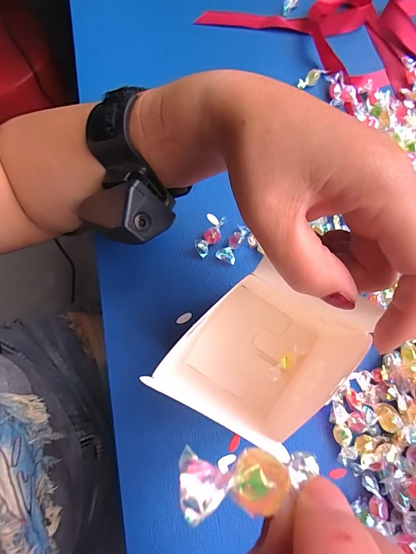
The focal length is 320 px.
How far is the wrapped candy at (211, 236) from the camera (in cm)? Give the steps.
Edge pixels: (217, 217), (201, 258)
Physical size ≈ 3.9 cm
Apparent size = √((217 − 201)² + (258 − 217)²) = 44 px
Depth = focal length × physical size ÷ apparent size = 320 × 3.9 ÷ 44 = 28.4 cm
